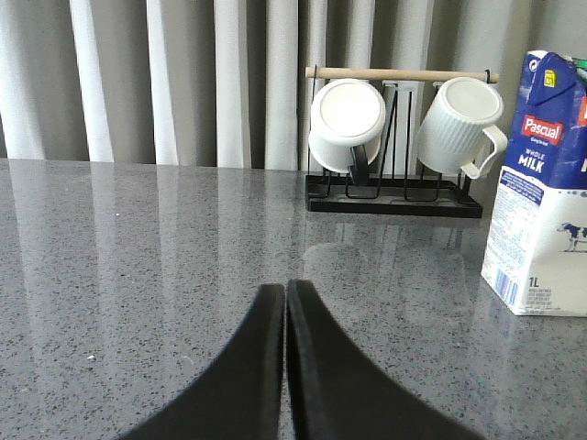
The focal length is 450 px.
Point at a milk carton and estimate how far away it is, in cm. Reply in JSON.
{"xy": [535, 265], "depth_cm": 34.9}
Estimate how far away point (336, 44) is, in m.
0.71
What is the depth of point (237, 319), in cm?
34.5
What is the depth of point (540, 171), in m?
0.34
